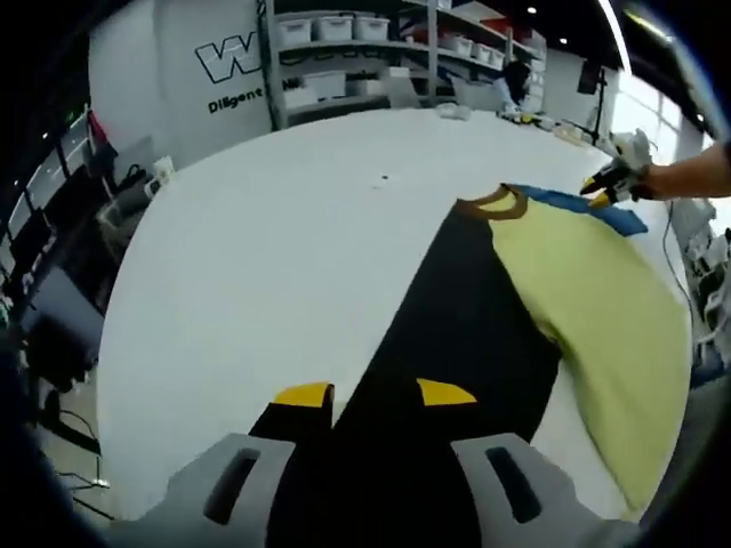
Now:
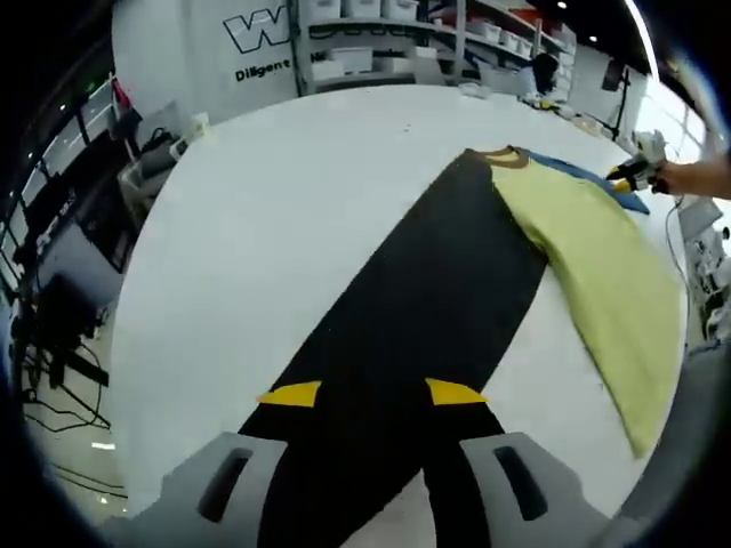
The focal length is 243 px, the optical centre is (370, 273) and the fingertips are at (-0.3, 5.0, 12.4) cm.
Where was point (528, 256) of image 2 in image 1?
[538, 349]
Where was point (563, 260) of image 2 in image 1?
[570, 341]
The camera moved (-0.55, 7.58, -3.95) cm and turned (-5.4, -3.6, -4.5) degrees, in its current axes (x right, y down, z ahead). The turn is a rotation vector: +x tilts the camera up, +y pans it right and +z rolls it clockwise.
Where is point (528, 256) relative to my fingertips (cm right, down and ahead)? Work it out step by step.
Match in image 1: (538, 349)
Lens distortion: too large to triangulate
Estimated depth ≈ 19.0 cm
Right of the camera ≈ 14.6 cm
Down from the camera ≈ -1.6 cm
From the fingertips = (right, down, depth) − fingertips = (14.6, -1.6, 19.0) − (-0.3, 5.0, 12.4) = (14.9, -6.6, 6.6) cm
Would closing now pinch that exact spot? no
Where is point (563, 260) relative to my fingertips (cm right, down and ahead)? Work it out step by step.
Match in image 1: (570, 341)
Lens distortion: too large to triangulate
Estimated depth ≈ 17.9 cm
Right of the camera ≈ 18.6 cm
Down from the camera ≈ -1.2 cm
From the fingertips = (right, down, depth) − fingertips = (18.6, -1.2, 17.9) − (-0.3, 5.0, 12.4) = (18.9, -6.2, 5.5) cm
Would closing now pinch that exact spot? no
